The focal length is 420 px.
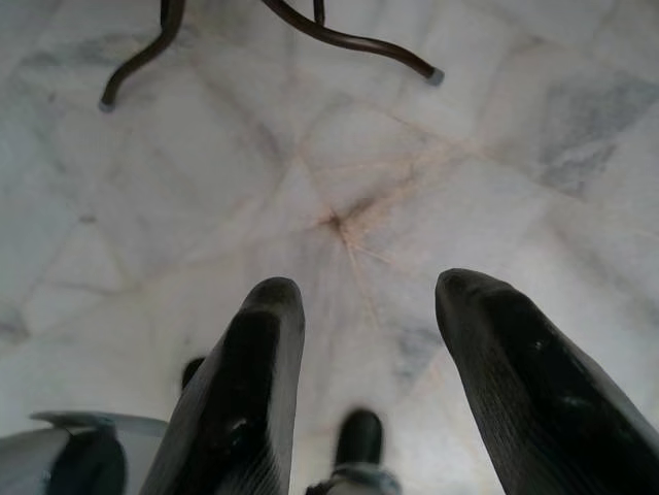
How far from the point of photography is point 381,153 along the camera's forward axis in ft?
2.404

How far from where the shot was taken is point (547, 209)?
686 millimetres

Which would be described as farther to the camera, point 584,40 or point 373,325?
point 584,40

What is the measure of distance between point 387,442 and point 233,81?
28.26 inches

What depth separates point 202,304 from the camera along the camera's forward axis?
2.333 feet

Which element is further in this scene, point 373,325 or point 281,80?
point 281,80

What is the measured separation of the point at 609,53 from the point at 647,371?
0.582m

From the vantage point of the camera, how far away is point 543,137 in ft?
2.364

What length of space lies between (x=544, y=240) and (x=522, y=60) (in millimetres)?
359

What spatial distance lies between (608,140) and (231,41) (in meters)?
0.738

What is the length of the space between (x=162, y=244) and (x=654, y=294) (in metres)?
0.822

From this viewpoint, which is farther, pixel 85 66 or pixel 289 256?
pixel 85 66

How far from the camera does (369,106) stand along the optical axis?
0.756 meters

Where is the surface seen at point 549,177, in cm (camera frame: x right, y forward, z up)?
(37.3, 69.8, 11.6)

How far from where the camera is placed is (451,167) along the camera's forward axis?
71.6 cm

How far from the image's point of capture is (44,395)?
28.29 inches

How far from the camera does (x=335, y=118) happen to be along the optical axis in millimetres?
761

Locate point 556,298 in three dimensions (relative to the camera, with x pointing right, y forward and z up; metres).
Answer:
(0.361, 0.656, -0.082)

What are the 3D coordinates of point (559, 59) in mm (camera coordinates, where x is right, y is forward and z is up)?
(439, 783, 356)

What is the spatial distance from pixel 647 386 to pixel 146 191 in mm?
906

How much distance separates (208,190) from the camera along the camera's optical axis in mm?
773
